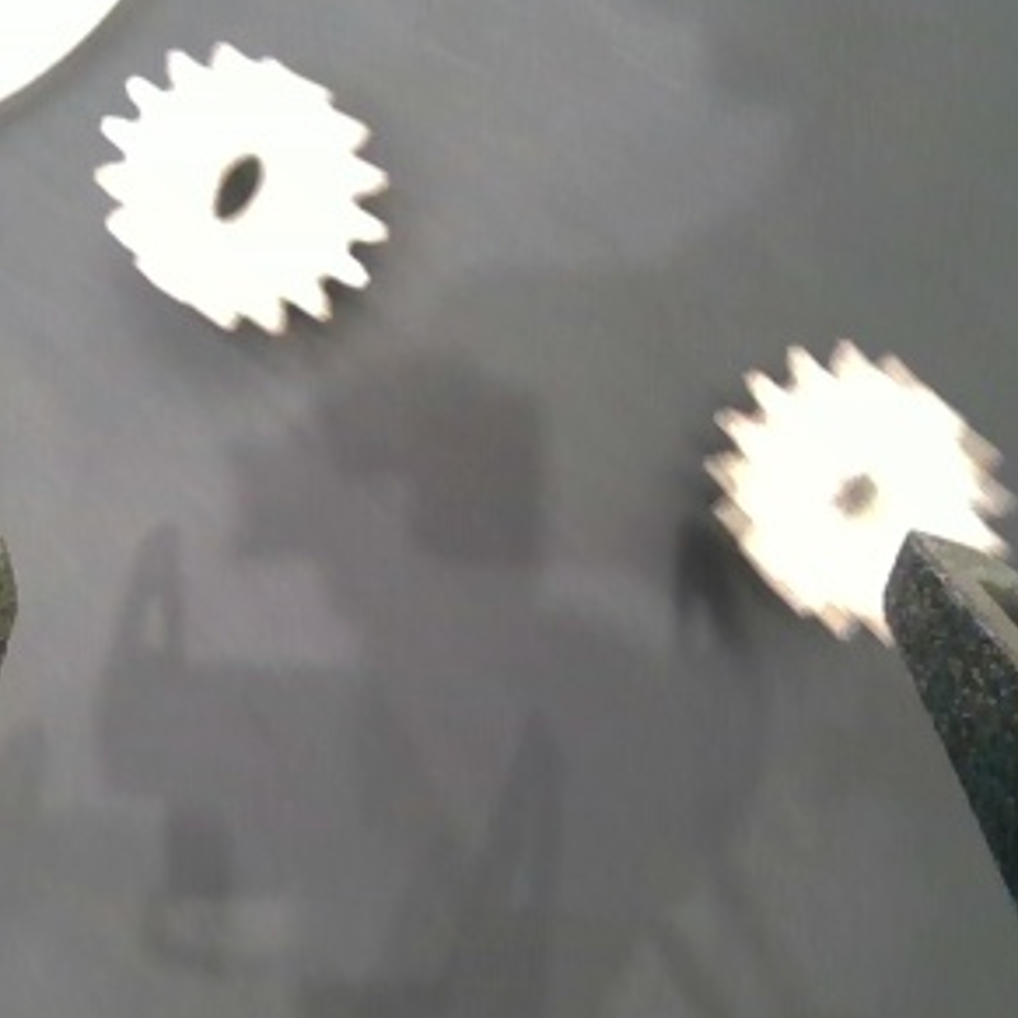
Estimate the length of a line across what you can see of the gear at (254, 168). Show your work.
Actual span ≈ 4.2 cm
Opposite edges: (176, 299), (306, 83)
Span in pixels = √((306 − 176)² + (299 − 83)²) = 252 px
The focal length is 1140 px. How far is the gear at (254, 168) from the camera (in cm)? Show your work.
Distance = focal length × actual span ÷ span in pixels = 1140 × 4.2 ÷ 252 = 19.0 cm
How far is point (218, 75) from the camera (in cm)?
19.1
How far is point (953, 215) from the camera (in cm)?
21.0
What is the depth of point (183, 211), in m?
0.195
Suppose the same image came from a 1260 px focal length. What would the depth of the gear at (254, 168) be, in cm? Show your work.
Distance = focal length × actual span ÷ span in pixels = 1260 × 4.2 ÷ 252 = 21.0 cm
